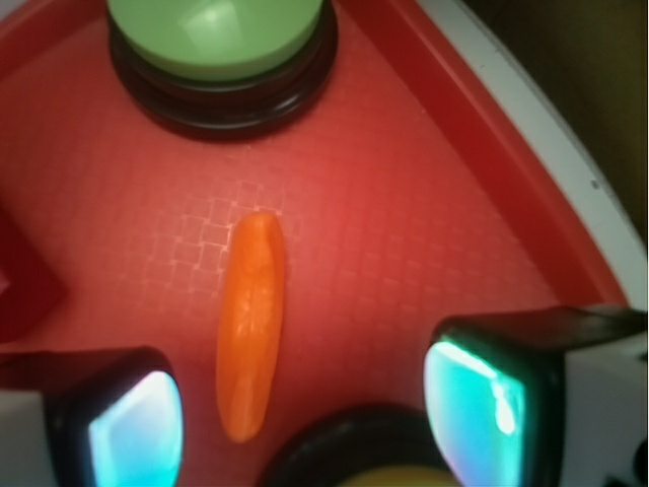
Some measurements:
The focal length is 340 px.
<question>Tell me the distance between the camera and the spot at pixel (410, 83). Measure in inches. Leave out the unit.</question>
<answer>5.4</answer>
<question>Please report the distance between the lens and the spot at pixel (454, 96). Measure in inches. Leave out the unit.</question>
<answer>5.0</answer>
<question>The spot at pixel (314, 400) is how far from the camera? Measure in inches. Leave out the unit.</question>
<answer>4.5</answer>
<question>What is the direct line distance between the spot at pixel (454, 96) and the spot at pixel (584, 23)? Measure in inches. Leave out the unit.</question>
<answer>2.7</answer>
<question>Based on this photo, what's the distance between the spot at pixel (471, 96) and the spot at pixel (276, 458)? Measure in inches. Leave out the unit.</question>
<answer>5.8</answer>
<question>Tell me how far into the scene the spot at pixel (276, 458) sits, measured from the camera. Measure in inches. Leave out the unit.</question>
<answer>4.3</answer>
